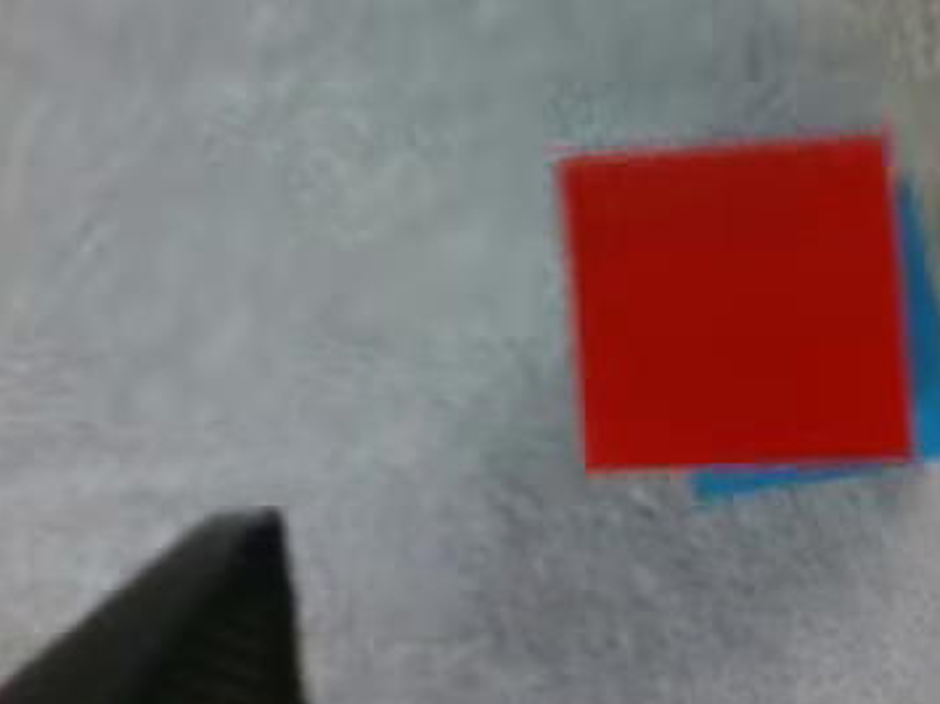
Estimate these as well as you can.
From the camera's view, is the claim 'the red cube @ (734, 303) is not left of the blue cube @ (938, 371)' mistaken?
yes

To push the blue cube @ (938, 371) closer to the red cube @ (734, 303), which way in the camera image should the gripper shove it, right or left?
left

